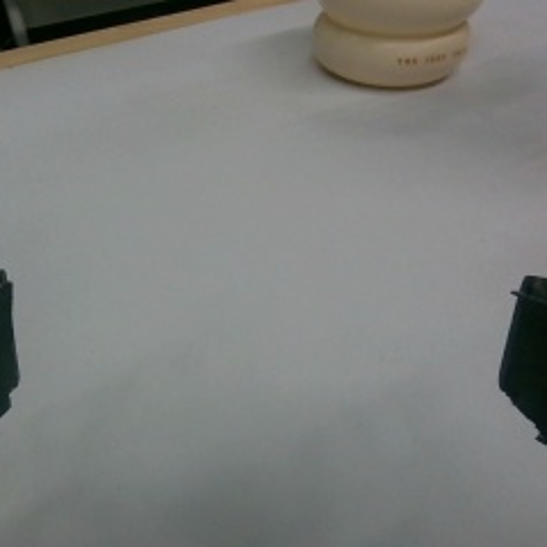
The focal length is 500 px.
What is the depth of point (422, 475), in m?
0.144
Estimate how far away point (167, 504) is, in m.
0.142
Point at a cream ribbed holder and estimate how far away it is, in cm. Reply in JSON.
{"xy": [388, 42], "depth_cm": 29.8}
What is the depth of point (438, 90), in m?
0.317
